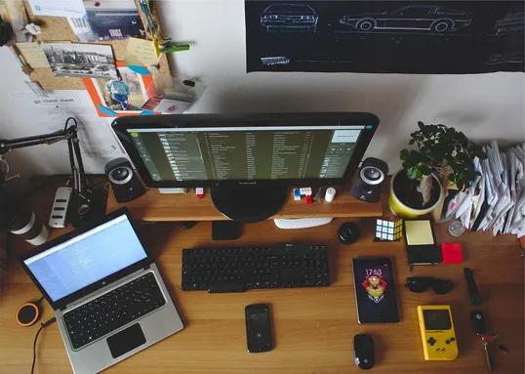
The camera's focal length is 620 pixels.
distance the computer monitor near (247, 154) to the black and white photo near (81, 60)	0.5m
d(the spot at pixel (221, 288), the laptop keyboard near (113, 310))	0.3m
the black and white photo near (81, 60) camera distance	1.5m
sensor-to-black keyboard near (255, 268) distance	1.7m
the laptop keyboard near (113, 310) distance from viewpoint	1.7m
